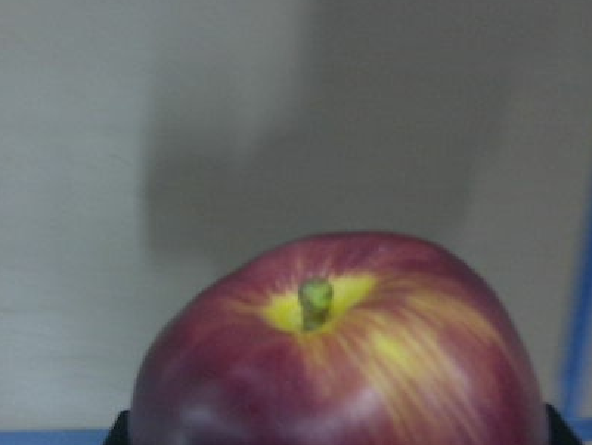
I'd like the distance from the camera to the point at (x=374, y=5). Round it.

8 inches.

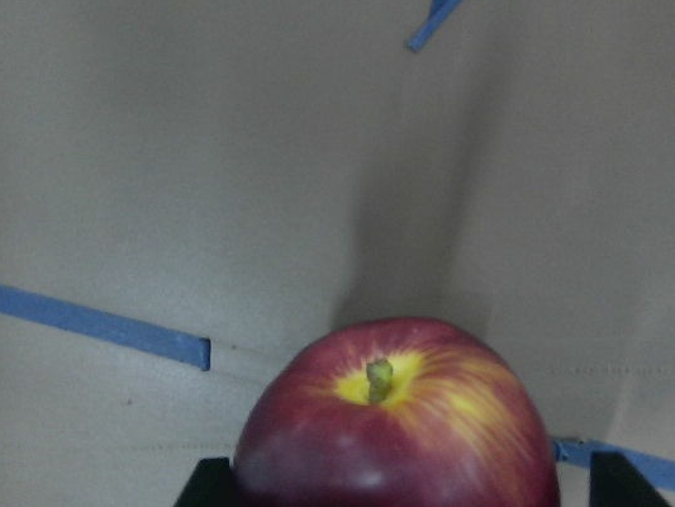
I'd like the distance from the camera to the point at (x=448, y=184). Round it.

6 inches.

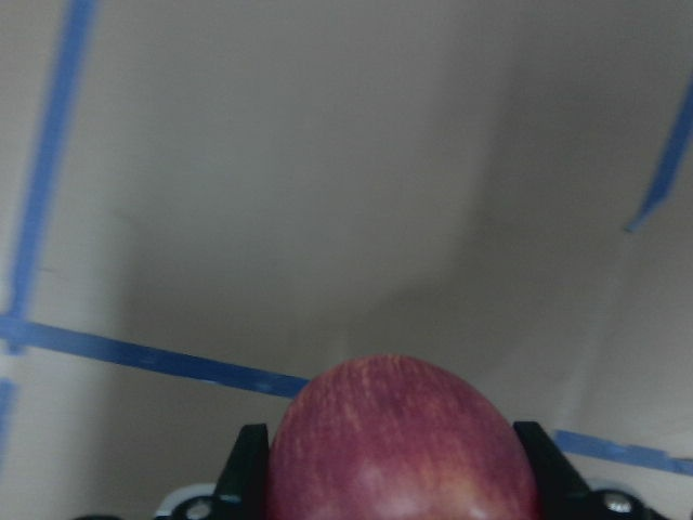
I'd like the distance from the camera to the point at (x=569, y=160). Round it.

8 inches.

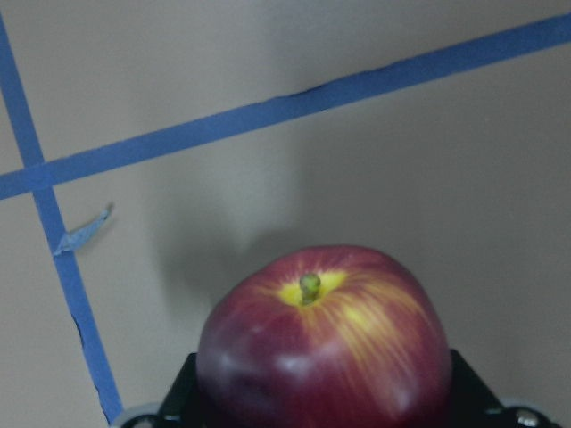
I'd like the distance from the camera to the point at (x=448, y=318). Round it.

6 inches.

